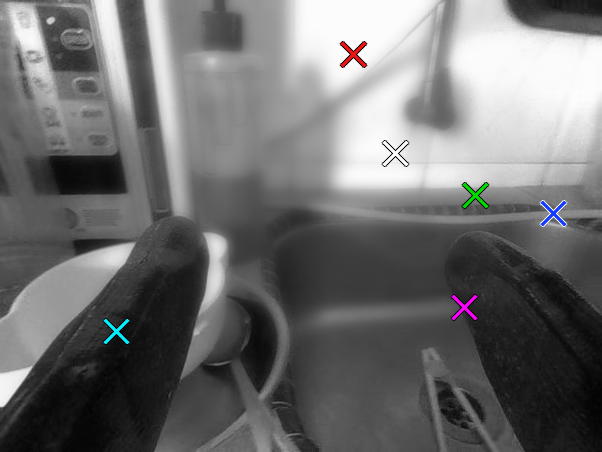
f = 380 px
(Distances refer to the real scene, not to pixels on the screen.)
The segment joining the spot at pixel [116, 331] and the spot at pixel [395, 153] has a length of 49.7 cm.
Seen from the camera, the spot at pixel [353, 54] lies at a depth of 45.7 cm.
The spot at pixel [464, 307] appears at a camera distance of 9.7 cm.
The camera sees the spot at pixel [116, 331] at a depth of 6.0 cm.
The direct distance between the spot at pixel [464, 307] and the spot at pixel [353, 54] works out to 42.6 cm.
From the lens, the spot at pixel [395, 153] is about 51.9 cm away.
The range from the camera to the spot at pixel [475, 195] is 52.9 cm.
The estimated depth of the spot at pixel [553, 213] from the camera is 47.5 cm.
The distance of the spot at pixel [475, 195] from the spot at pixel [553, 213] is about 9.6 cm.
